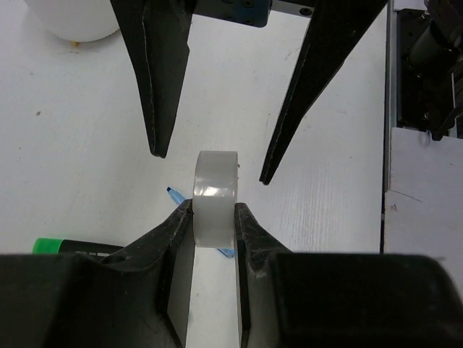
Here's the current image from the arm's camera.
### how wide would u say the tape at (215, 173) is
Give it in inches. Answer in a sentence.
The estimated width of the tape at (215, 173) is 0.8 inches.

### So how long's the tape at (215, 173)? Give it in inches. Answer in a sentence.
Lengthwise, the tape at (215, 173) comes in at around 1.9 inches.

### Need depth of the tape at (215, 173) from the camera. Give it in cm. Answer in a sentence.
The distance from the camera to the tape at (215, 173) is 13.8 centimetres.

